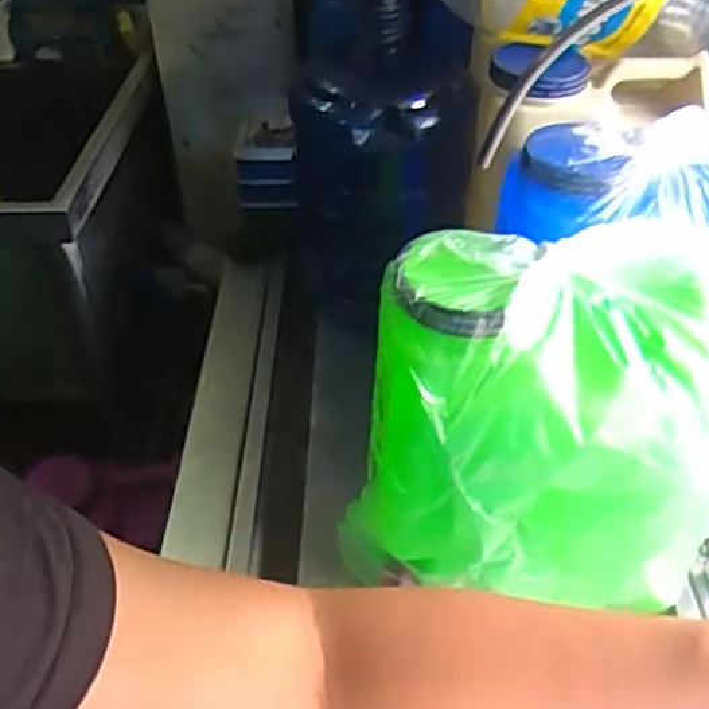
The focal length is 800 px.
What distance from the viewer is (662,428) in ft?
2.080

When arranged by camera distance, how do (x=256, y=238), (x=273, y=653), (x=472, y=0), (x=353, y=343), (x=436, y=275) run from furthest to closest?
(x=256, y=238)
(x=353, y=343)
(x=472, y=0)
(x=436, y=275)
(x=273, y=653)

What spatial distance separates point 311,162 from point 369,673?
0.830 metres

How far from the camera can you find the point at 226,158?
54.16 inches

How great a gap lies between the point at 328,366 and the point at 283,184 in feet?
1.197

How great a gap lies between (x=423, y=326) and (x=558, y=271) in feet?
0.402

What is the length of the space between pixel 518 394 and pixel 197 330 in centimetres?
95.7

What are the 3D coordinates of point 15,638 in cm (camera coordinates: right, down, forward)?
(-10.3, 8.6, 24.8)

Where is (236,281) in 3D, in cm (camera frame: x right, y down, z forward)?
(-20.0, -12.4, 134.3)

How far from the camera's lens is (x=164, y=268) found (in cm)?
156.8

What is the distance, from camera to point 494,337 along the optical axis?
0.634m

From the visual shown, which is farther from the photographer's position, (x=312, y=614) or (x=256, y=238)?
(x=256, y=238)

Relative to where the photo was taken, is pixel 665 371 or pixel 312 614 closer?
pixel 312 614

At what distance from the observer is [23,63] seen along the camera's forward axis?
4.795ft

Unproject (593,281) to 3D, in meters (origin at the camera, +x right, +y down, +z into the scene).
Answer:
(0.197, -0.061, 0.661)

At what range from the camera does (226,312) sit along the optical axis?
4.496 feet

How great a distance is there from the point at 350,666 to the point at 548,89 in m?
0.760

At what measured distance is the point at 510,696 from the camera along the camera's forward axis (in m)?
0.350

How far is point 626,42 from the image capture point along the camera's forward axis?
978 mm

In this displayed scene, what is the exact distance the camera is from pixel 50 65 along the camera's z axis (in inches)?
57.44

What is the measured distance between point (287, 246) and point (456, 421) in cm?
85.8

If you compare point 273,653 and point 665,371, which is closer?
point 273,653

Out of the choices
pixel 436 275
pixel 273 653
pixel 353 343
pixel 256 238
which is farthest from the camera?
pixel 256 238
